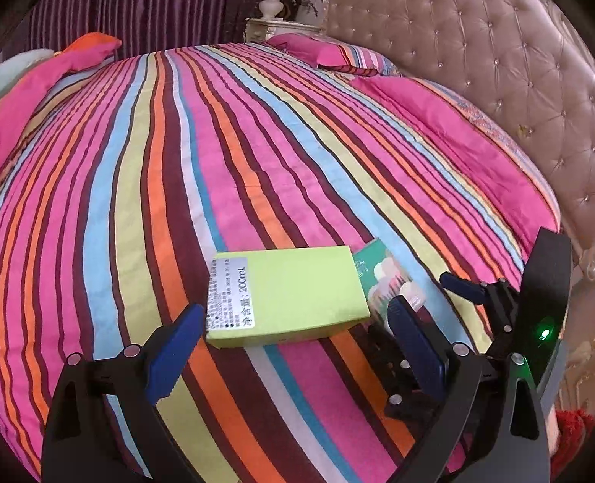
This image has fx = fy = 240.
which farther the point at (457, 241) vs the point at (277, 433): the point at (457, 241)
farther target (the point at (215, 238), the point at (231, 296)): the point at (215, 238)
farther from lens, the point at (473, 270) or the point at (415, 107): the point at (415, 107)
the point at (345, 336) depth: 6.5 in
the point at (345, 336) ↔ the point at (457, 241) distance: 8.4 in
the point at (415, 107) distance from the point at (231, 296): 24.7 in
